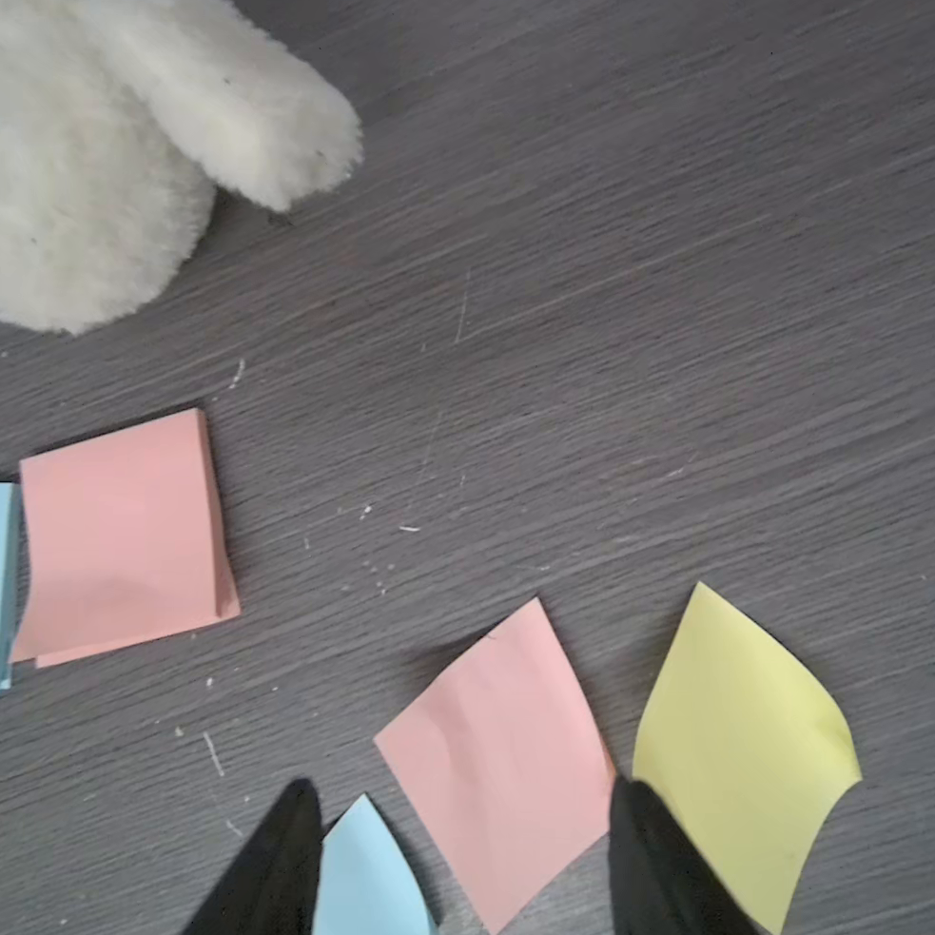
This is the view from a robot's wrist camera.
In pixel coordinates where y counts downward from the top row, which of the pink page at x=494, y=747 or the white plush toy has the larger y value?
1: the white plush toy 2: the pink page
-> 2
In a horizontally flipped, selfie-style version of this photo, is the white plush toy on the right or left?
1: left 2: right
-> 2
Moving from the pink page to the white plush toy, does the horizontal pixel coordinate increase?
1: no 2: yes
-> 1
